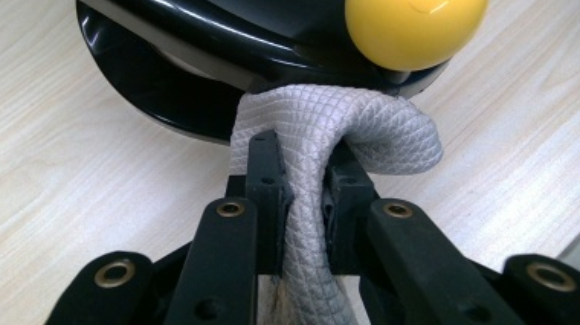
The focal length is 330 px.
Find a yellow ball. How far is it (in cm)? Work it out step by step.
Pixel: (418, 8)
Opposite edges: (345, 15), (484, 15)
Span in the image = 484 - 345 = 139 px
Real span ≈ 4.1 cm
Depth = focal length × real span / span in the image = 330 × 4.1 / 139 = 9.7 cm
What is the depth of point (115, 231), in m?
0.21
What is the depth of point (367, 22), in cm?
10.4
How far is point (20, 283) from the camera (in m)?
0.20
